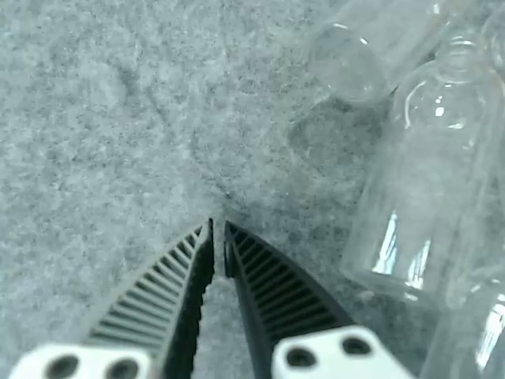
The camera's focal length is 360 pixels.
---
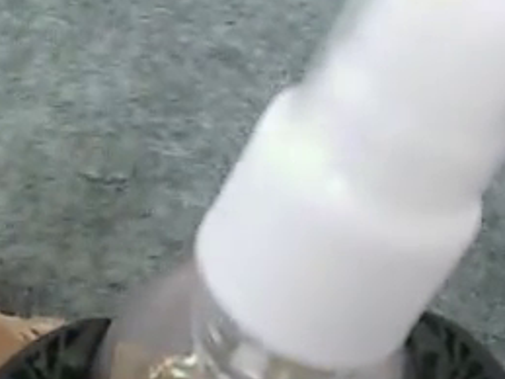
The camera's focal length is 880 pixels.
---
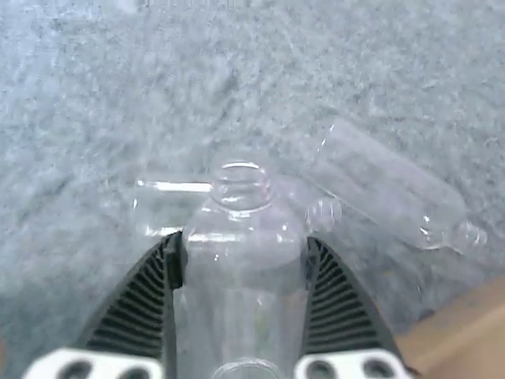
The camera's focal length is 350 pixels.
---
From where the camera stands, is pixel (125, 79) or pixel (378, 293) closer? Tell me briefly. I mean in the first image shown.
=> Pixel (378, 293) sits closer.
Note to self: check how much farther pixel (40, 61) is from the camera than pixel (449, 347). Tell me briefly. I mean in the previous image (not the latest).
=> 15.1 cm behind.
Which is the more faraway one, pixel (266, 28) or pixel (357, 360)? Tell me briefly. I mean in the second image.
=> Pixel (266, 28), it's more distant.
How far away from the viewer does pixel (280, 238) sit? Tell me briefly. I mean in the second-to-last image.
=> It's roughly 10.5 cm from the lens.
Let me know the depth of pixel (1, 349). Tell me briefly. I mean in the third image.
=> Roughly 17.9 cm from the viewpoint.
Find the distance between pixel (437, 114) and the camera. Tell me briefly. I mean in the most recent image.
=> It's about 25.7 cm away.
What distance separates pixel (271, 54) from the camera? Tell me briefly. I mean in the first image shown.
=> The depth is 15.9 cm.
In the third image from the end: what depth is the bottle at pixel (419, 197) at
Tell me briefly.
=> The depth is 14.3 cm.
